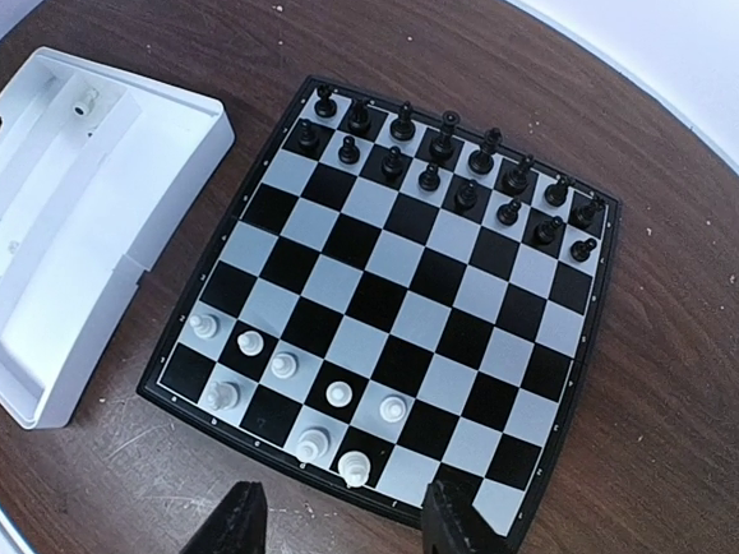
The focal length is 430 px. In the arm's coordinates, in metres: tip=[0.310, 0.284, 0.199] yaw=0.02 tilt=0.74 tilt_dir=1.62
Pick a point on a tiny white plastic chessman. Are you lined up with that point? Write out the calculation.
Tiny white plastic chessman: pixel (354, 465)
Going straight down, the gripper lands at: (351, 450)
Error right in the picture ≈ 0.001 m
Error up in the picture ≈ -0.009 m
Picture right, in the arm's axes = (cos(yaw), sin(yaw)) = (cos(0.02), sin(0.02)) = (1.000, 0.020)
Picture up, in the arm's axes = (-sin(yaw), cos(yaw)) = (-0.020, 1.000)
Move = error right × picture right + error up × picture up = 0.001 × (1.000, 0.020) + (-0.009) × (-0.020, 1.000) = (0.001, -0.009) m
Goal = tip + move = (0.310, 0.284) + (0.001, -0.009) = (0.311, 0.275) m
Distance to move = √(0.001² + (-0.009)²) = 0.009 m
Lined up (within 0.02 m)? 0.009 < 0.02, so yes
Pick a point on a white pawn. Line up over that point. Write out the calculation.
White pawn: pixel (314, 442)
Going straight down, the gripper lands at: (351, 450)
Error right in the picture ≈ -0.023 m
Error up in the picture ≈ 0.005 m
Picture right, in the arm's axes = (cos(yaw), sin(yaw)) = (cos(0.02), sin(0.02)) = (1.000, 0.020)
Picture up, in the arm's axes = (-sin(yaw), cos(yaw)) = (-0.020, 1.000)
Move = error right × picture right + error up × picture up = -0.023 × (1.000, 0.020) + 0.005 × (-0.020, 1.000) = (-0.023, 0.005) m
Goal = tip + move = (0.310, 0.284) + (-0.023, 0.005) = (0.287, 0.289) m
Distance to move = √((-0.023)² + 0.005²) = 0.024 m
Lined up already (within 0.02 m)? 0.024 ≥ 0.02, so no
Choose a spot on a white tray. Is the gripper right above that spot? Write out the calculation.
White tray: pixel (56, 209)
Going straight down, the gripper lands at: (351, 450)
Error right in the picture ≈ -0.242 m
Error up in the picture ≈ 0.175 m
Picture right, in the arm's axes = (cos(yaw), sin(yaw)) = (cos(0.02), sin(0.02)) = (1.000, 0.020)
Picture up, in the arm's axes = (-sin(yaw), cos(yaw)) = (-0.020, 1.000)
Move = error right × picture right + error up × picture up = -0.242 × (1.000, 0.020) + 0.175 × (-0.020, 1.000) = (-0.245, 0.170) m
Goal = tip + move = (0.310, 0.284) + (-0.245, 0.170) = (0.065, 0.454) m
Distance to move = √((-0.245)² + 0.170²) = 0.298 m
Lined up (within 0.02 m)? 0.298 ≥ 0.02, so no
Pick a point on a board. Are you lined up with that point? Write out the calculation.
Board: pixel (397, 292)
Going straight down, the gripper lands at: (351, 450)
Error right in the picture ≈ 0.031 m
Error up in the picture ≈ 0.100 m
Picture right, in the arm's axes = (cos(yaw), sin(yaw)) = (cos(0.02), sin(0.02)) = (1.000, 0.020)
Picture up, in the arm's axes = (-sin(yaw), cos(yaw)) = (-0.020, 1.000)
Move = error right × picture right + error up × picture up = 0.031 × (1.000, 0.020) + 0.100 × (-0.020, 1.000) = (0.029, 0.101) m
Goal = tip + move = (0.310, 0.284) + (0.029, 0.101) = (0.339, 0.385) m
Distance to move = √(0.029² + 0.101²) = 0.105 m
Lined up (within 0.02 m)? 0.105 ≥ 0.02, so no
